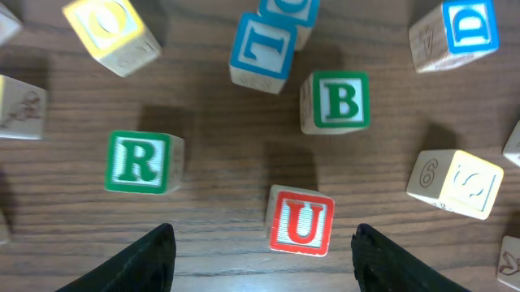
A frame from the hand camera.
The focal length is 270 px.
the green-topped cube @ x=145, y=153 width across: 36 millimeters
